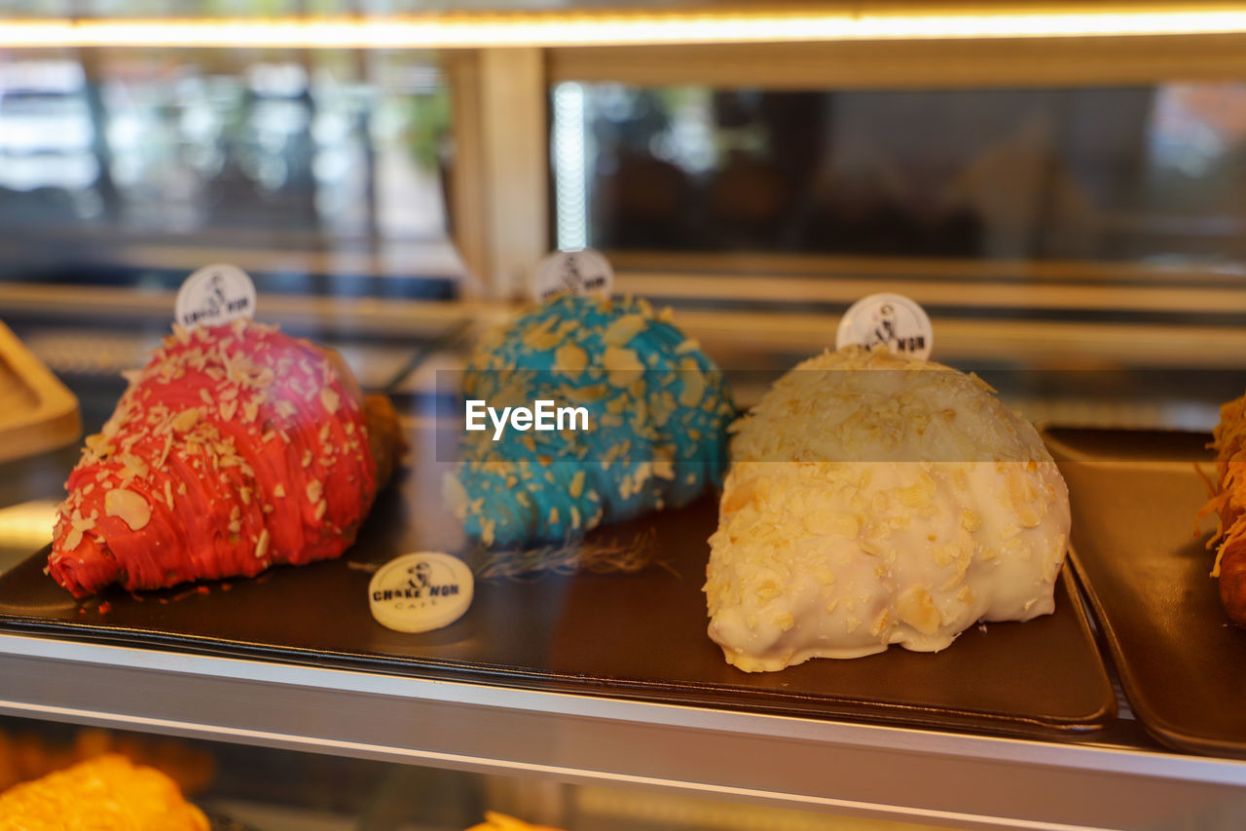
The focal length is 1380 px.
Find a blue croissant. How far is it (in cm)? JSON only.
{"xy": [623, 419], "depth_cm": 44.4}
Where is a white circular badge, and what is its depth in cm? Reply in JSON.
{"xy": [421, 591], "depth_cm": 40.2}
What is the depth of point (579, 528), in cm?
44.1
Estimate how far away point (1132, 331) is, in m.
0.561
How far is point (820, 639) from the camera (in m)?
0.373
